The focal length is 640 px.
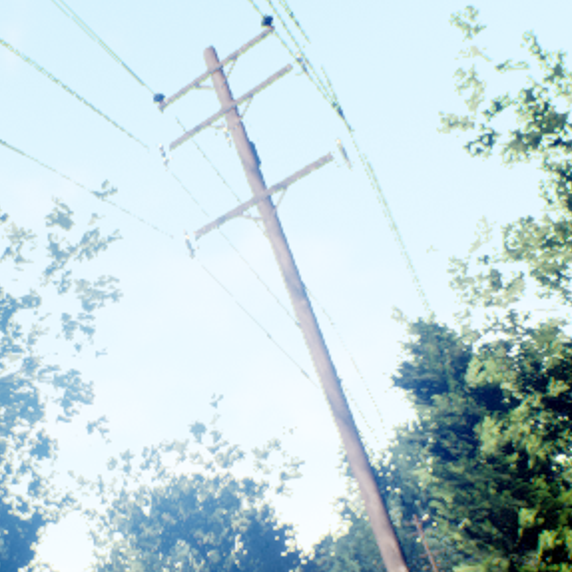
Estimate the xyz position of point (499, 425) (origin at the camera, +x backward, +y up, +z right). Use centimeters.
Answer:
(-2743, -587, 829)

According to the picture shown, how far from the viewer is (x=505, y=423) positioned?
2876 centimetres

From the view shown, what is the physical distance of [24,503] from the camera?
24621 millimetres

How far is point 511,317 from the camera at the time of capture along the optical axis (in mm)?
46799

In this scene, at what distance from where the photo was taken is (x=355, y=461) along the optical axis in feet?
22.3

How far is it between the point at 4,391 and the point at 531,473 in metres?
21.2

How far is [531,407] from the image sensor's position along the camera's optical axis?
167 ft

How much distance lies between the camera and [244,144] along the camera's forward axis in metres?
9.16

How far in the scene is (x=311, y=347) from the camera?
7.53m

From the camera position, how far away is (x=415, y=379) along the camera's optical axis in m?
30.3

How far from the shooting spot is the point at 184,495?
154ft

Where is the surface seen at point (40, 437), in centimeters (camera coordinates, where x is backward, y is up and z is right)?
(-2142, -554, -888)

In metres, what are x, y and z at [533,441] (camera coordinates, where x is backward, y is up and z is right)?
(-26.93, -6.36, 9.39)
